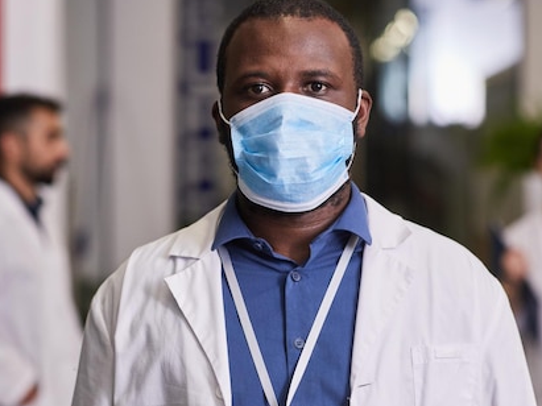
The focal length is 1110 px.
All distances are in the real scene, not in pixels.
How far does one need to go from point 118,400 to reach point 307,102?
0.50m

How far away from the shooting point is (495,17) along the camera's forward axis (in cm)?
823

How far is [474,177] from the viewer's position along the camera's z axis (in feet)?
28.3

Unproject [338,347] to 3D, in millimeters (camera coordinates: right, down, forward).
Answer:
(93, 200, 1531)

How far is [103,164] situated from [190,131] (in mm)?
679

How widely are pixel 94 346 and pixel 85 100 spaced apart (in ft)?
19.8

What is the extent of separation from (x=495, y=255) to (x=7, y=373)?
1784 millimetres

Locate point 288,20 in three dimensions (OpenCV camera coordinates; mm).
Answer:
(24, -254, 1537)

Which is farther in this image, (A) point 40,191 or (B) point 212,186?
(B) point 212,186

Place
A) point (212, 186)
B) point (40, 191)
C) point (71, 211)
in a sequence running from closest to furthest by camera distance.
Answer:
point (40, 191)
point (71, 211)
point (212, 186)

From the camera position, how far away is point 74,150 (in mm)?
7386

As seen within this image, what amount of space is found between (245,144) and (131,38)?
6.12 metres

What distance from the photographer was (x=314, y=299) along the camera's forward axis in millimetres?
1552

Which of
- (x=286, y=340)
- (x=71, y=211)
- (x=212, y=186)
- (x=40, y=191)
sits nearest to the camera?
(x=286, y=340)

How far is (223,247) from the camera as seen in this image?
163 cm

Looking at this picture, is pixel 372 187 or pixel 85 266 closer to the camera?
pixel 85 266

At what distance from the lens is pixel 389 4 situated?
8746 mm

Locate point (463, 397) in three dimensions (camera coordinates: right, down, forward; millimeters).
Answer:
(268, 271, 1537)

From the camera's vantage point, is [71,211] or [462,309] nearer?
[462,309]

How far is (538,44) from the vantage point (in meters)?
7.28

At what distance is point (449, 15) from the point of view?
8512mm

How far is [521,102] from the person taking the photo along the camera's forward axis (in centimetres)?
746

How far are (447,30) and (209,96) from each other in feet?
6.81
